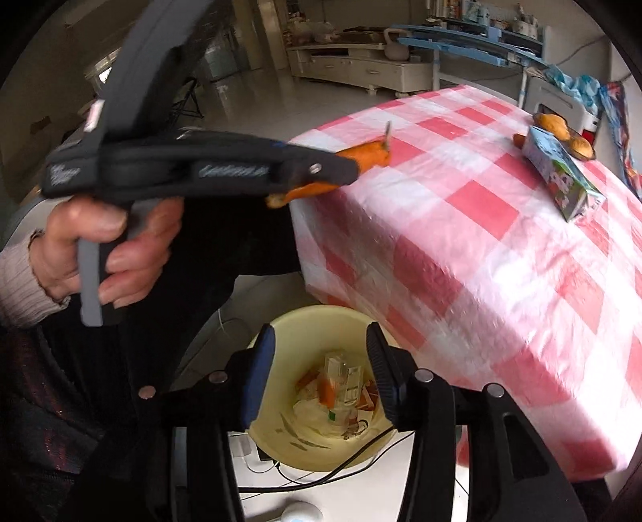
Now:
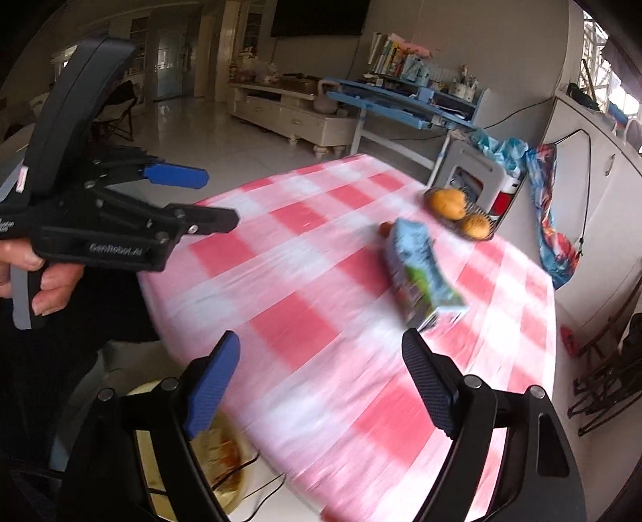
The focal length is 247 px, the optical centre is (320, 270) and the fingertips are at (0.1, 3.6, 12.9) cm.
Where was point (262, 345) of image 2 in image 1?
[466, 217]
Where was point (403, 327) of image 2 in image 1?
[559, 214]
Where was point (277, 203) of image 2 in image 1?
[418, 117]
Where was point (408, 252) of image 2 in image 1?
[549, 151]
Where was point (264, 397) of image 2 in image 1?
[485, 262]
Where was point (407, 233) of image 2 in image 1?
[542, 137]
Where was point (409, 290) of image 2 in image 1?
[560, 180]
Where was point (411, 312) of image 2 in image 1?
[564, 199]
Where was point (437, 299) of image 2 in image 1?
[584, 186]
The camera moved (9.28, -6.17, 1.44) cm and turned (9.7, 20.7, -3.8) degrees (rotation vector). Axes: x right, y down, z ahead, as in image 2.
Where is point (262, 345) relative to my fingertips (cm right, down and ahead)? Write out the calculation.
Match in image 1: (466, 217)
Lens distortion: too large to triangulate
Depth by eye: about 18.0 cm
Right of the camera: about -4.4 cm
Down from the camera: about 5.8 cm
Offset = (right, down, depth) - fingertips = (-4.4, 5.8, 18.0) - (0.1, 3.6, 12.9) = (-4.5, 2.2, 5.1) cm
Between the fingers? no
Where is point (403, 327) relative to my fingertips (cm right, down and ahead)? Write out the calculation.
Match in image 1: (559, 214)
Lens distortion: too large to triangulate
Depth by eye: about 21.8 cm
Right of the camera: about 7.8 cm
Down from the camera: about 5.3 cm
Offset = (right, down, depth) - fingertips = (7.8, 5.3, 21.8) - (0.1, 3.6, 12.9) = (7.7, 1.7, 8.9) cm
Between the fingers? no
